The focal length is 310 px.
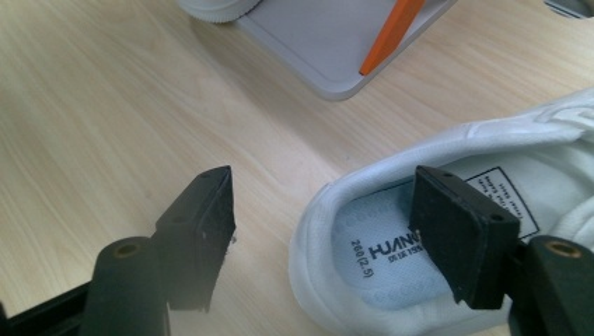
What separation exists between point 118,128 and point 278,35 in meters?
0.165

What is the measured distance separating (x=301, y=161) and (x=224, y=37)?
149mm

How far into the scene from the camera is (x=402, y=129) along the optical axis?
9.28 inches

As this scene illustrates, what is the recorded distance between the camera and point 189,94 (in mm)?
273

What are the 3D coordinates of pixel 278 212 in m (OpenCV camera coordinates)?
(-0.014, 0.033, 0.228)

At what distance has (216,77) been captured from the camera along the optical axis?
0.275 m

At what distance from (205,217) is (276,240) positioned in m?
0.152

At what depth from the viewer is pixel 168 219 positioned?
71 mm

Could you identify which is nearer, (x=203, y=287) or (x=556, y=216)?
(x=203, y=287)

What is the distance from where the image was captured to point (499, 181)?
0.386 ft

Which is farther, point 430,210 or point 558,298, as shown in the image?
point 430,210

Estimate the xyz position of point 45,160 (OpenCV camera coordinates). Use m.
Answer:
(-0.225, -0.007, 0.271)

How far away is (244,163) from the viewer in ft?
0.801

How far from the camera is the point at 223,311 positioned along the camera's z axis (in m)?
0.210

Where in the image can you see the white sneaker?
(383, 234)

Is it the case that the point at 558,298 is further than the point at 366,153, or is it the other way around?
the point at 366,153

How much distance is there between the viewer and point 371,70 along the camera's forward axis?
23.8 centimetres
